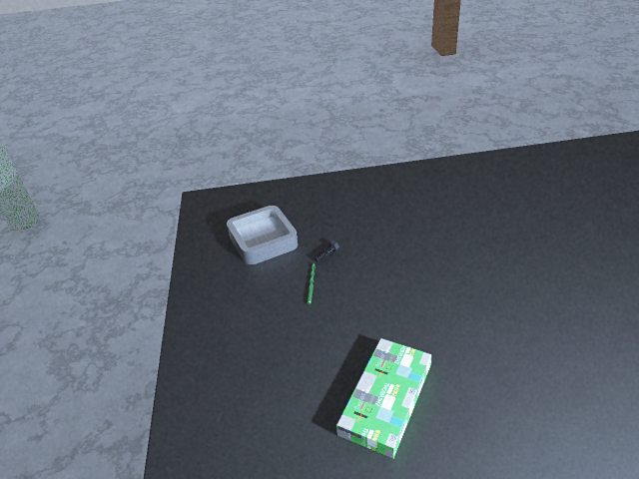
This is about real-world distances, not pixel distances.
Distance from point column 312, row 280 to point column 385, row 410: 21.3 cm
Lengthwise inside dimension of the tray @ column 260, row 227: 6.9 cm
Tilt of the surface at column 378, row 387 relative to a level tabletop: 0°
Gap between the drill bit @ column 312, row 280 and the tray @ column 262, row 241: 4.5 cm
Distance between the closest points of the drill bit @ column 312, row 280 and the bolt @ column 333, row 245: 0.6 cm
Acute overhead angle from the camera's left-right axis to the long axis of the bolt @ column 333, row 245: 46°
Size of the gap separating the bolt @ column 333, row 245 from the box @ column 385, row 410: 16.2 cm
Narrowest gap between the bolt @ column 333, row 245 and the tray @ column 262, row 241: 3.9 cm
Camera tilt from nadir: 51°
